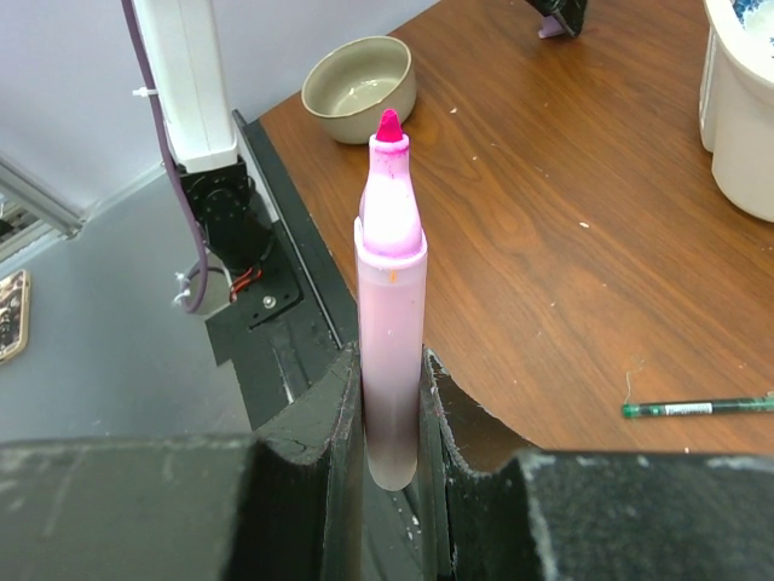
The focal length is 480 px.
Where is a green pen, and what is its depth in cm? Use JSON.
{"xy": [743, 404], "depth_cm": 33.2}
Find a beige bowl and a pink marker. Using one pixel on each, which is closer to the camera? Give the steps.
Beige bowl: at (367, 78), depth ≈ 63.2 cm
Pink marker: at (391, 242), depth ≈ 9.0 cm
Comparison: 9.0 < 63.2
Answer: pink marker
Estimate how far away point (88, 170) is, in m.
0.696
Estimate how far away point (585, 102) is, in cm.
51.7
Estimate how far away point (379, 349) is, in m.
0.105
